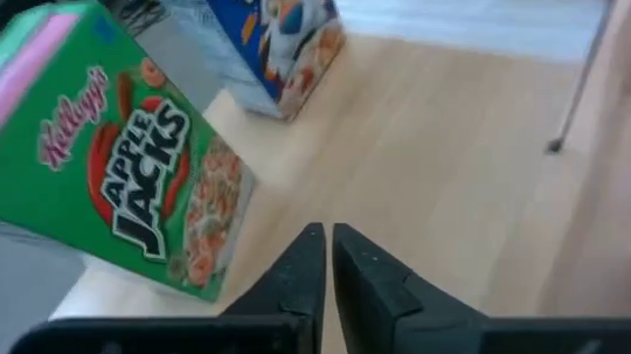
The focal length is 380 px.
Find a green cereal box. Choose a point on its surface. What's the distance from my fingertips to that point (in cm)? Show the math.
Where the fingertips would meet: pixel (329, 239), depth ~ 11.0 cm
Green cereal box: pixel (71, 151), depth ~ 12.0 cm
Ahead = object depth - fingertip depth = 12.0 - 11.0 = 1.0 cm
Right of the fingertips ~ -8.1 cm
Down from the fingertips ~ -2.6 cm
Total distance = sqrt(ahead**2 + right**2 + down**2) = sqrt(1.0**2 + (-8.1)**2 + (-2.6)**2) = 8.6 cm
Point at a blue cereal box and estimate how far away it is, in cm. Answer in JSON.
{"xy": [250, 6], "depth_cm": 17.3}
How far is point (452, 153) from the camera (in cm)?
17.7
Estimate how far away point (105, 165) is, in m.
0.130
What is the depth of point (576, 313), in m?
0.246
